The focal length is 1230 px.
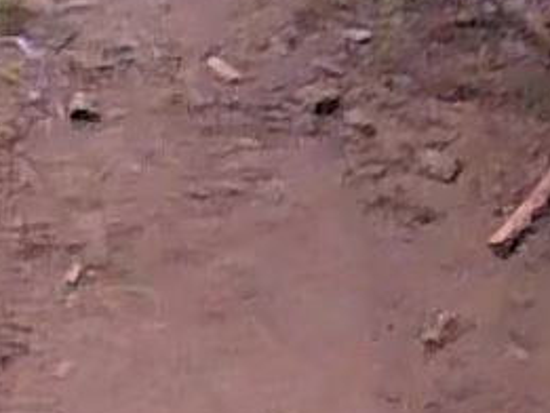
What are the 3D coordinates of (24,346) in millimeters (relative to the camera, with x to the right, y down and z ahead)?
(-165, 93, 800)

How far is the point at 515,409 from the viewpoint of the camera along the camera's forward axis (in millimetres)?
792

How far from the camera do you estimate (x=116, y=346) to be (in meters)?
0.805

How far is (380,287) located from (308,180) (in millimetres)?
106

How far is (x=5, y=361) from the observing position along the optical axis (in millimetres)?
792

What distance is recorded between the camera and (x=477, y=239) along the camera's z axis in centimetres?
86.3

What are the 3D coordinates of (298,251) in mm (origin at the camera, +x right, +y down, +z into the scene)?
(16, 32, 864)

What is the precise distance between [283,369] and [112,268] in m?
0.143

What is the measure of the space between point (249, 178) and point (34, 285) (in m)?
0.177

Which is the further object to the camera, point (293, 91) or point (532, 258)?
point (293, 91)

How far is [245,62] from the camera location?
38.09 inches

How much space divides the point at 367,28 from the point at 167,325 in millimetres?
318

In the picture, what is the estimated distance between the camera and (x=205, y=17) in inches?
39.11

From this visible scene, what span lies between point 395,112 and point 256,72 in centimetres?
11.4

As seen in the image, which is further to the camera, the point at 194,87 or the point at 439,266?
the point at 194,87

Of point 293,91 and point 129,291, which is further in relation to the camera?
point 293,91

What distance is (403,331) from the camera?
81.2 cm

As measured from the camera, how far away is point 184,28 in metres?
0.980

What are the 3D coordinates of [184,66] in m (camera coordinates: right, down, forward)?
(-0.070, -0.109, 0.952)

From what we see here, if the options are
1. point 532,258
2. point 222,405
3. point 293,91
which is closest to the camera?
point 222,405

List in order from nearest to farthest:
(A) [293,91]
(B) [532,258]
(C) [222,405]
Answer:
1. (C) [222,405]
2. (B) [532,258]
3. (A) [293,91]

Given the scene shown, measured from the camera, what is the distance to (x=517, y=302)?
32.89 inches

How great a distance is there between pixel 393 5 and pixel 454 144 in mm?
152
